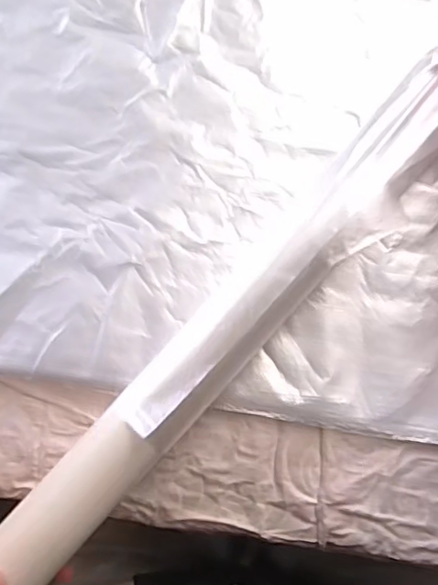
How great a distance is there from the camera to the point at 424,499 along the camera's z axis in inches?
13.00

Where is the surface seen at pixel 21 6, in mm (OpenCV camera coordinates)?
(-127, -181, 387)

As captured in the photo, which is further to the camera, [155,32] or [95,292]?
[155,32]

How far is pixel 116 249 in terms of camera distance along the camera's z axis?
0.349 meters

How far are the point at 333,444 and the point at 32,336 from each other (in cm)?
18.9

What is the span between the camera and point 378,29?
1.266 feet

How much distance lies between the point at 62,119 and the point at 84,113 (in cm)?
1.4

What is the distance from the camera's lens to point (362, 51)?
385mm

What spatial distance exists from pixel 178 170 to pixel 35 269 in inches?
4.17

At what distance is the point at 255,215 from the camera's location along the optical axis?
1.176 ft

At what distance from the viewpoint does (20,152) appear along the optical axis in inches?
14.38

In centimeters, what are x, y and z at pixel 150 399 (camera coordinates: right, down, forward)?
(-3.6, 5.7, 29.8)

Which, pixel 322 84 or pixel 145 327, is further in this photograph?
pixel 322 84

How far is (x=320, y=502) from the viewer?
1.077 feet

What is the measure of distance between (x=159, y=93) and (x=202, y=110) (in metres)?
0.029

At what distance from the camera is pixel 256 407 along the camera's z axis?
1.096ft

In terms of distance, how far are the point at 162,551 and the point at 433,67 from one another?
38.6 centimetres

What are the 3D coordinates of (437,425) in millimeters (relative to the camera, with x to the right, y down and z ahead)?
(128, 79, 332)

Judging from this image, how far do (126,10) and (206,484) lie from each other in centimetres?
30.3

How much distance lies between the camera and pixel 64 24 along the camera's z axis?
38.4cm

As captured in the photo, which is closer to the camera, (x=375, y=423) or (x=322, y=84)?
(x=375, y=423)
